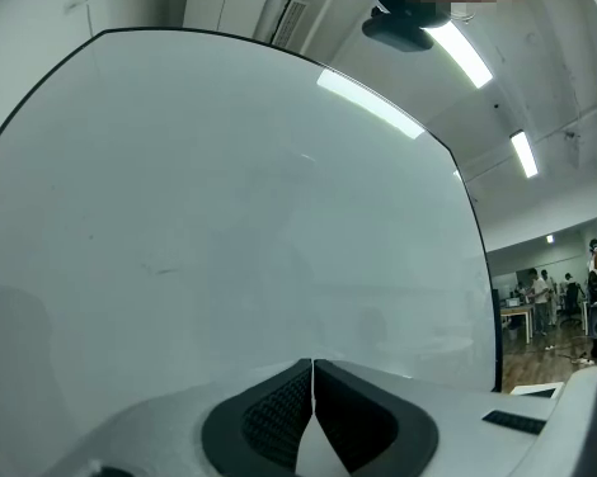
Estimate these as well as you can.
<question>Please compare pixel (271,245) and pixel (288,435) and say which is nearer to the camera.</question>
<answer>Pixel (288,435).</answer>
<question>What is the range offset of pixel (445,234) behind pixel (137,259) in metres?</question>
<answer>0.228 metres.</answer>
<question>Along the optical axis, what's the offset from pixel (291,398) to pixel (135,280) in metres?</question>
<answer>0.075 metres.</answer>
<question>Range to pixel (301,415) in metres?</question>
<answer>0.074 metres.</answer>
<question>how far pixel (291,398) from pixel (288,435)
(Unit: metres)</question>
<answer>0.021 metres.</answer>
